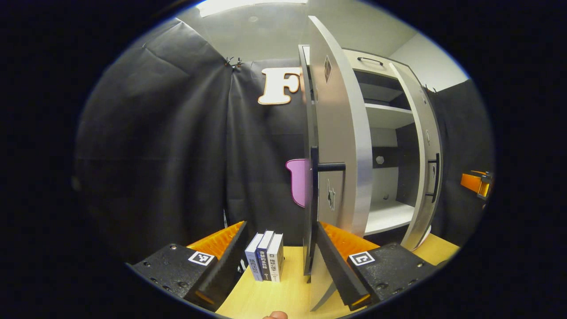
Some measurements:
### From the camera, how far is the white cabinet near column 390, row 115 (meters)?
0.368 m.

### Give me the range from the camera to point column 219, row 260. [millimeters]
About 64 mm.

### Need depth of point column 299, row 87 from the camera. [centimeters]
Approximately 67.8 cm.

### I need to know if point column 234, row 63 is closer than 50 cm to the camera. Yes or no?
no

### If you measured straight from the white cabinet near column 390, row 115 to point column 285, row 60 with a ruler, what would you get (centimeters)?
That's roughly 71.8 cm.

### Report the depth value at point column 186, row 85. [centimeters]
Point column 186, row 85 sits about 38.5 cm away.

